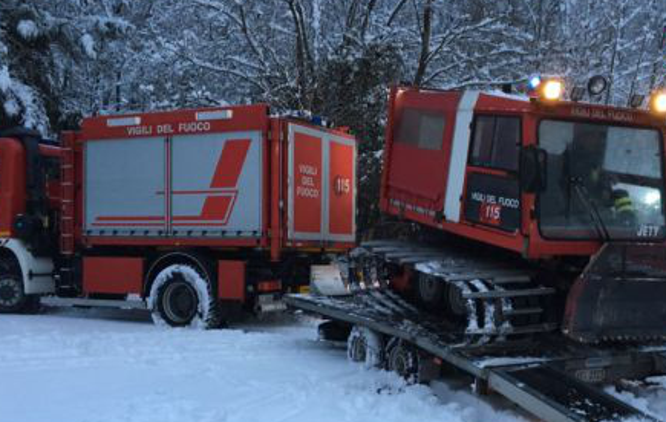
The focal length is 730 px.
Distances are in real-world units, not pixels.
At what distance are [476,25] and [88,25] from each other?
8054mm

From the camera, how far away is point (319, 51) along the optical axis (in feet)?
54.3

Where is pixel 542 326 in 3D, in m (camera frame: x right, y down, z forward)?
(1.82, 1.01, 6.26)

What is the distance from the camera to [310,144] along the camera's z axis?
415 inches

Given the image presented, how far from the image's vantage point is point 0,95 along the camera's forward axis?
1326 centimetres

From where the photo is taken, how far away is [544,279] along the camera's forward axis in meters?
6.65

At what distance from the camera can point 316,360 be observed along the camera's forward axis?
816 cm

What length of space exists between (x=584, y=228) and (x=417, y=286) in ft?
6.93

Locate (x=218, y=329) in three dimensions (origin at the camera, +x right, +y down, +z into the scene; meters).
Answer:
(-1.58, 1.65, 10.32)

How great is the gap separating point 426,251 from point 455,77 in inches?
373

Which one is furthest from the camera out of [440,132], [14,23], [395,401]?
[14,23]

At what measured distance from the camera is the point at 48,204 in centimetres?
1218

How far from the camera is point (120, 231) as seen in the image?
11108 mm

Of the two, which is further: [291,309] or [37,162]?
[37,162]

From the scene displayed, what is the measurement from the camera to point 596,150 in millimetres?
6557

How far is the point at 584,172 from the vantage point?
21.2ft

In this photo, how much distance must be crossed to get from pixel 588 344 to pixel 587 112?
6.98ft

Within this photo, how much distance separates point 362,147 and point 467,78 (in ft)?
8.94

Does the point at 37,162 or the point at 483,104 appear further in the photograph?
the point at 37,162

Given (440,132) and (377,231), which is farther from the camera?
(377,231)

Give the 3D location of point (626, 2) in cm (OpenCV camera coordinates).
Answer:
(764, -544, 1856)

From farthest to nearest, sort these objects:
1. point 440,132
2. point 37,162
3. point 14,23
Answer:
point 14,23
point 37,162
point 440,132

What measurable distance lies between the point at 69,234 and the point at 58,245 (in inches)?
26.6
